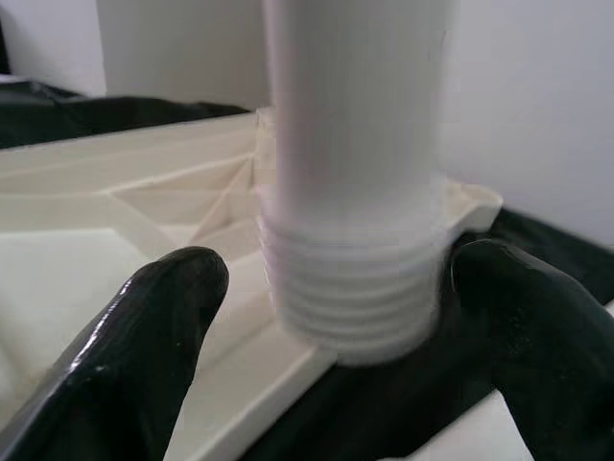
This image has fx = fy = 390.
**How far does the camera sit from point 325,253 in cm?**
7.8 centimetres

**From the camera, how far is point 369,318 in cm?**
8.2 centimetres

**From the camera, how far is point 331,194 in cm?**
7.9 centimetres

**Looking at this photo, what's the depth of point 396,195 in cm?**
7.9 centimetres

